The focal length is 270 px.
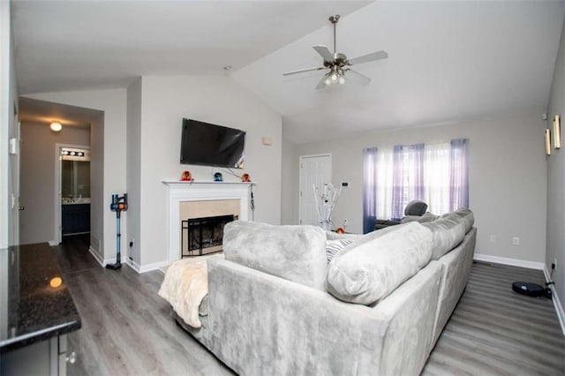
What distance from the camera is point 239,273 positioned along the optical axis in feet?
5.18

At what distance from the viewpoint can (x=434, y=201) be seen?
16.3ft

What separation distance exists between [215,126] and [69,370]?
11.4 ft

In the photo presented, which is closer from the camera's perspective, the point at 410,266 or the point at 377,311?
the point at 377,311

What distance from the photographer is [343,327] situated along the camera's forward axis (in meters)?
1.12

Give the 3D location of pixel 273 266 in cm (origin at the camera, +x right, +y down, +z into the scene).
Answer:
(-5, 43, 147)

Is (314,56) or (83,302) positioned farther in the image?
(314,56)

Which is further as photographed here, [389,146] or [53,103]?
[389,146]

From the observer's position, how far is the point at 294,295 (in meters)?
1.31

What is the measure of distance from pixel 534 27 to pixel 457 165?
2.39m

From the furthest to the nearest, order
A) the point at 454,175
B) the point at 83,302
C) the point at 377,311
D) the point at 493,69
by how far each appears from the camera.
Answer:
the point at 454,175, the point at 493,69, the point at 83,302, the point at 377,311

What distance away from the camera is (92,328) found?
7.30 ft

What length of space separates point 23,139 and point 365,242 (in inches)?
236

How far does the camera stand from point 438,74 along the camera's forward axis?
3.69 meters

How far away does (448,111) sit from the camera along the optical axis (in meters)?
4.52

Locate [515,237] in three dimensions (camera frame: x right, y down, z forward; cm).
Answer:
(371, 80, 429)

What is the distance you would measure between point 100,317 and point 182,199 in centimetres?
193

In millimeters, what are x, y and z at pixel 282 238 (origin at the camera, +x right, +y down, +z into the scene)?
(2, 277, 1465)

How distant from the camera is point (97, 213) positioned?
4414 mm

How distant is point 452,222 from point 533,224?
9.75 ft

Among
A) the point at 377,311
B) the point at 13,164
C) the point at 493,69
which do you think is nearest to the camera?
the point at 377,311

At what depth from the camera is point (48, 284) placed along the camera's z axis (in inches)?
36.6

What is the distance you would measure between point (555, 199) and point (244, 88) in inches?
184
